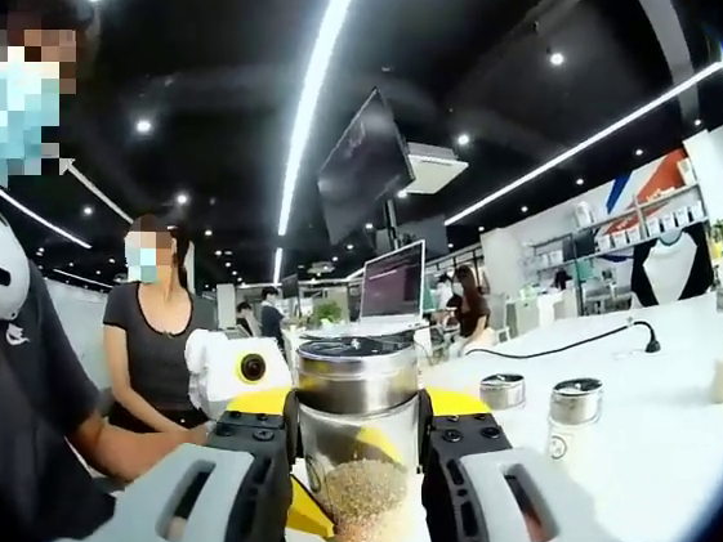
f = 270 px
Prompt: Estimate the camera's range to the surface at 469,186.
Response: Close to 431.1 cm.

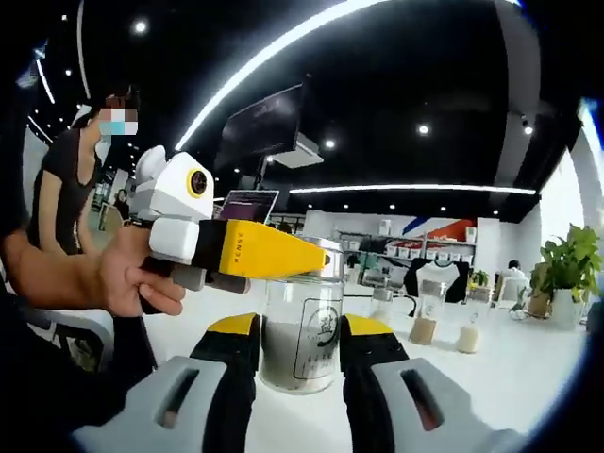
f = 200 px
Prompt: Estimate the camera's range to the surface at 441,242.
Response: Close to 398.5 cm.

